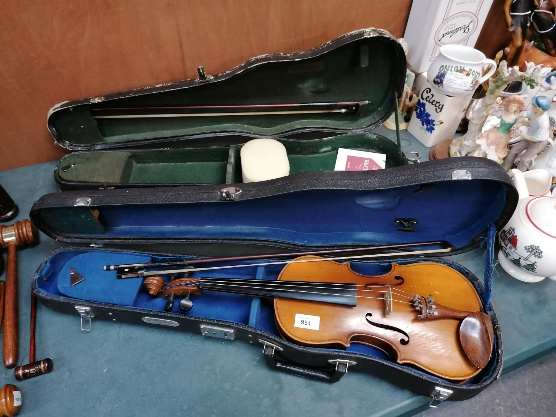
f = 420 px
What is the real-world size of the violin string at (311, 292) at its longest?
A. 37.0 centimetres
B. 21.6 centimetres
A
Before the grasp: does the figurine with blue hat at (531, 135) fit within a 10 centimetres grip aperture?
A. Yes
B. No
A
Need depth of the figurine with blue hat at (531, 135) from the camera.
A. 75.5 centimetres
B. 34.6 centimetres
A
